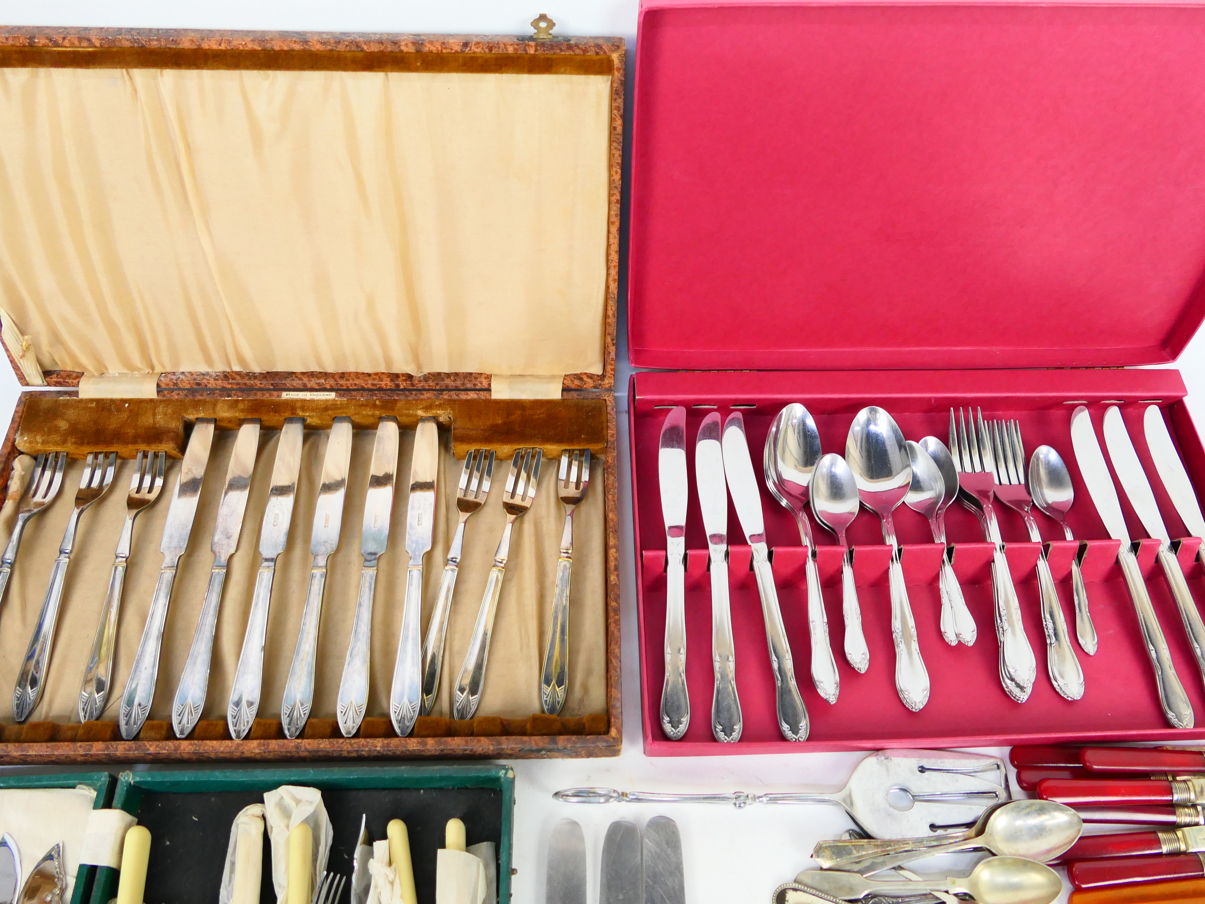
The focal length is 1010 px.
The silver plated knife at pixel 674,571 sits 61.1 centimeters from the camera.
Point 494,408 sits 68.3 centimeters from the camera.
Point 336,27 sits 55.9 centimeters from the camera.
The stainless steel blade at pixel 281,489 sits 64.6 centimeters from the camera.
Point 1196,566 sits 65.6 centimeters from the camera.
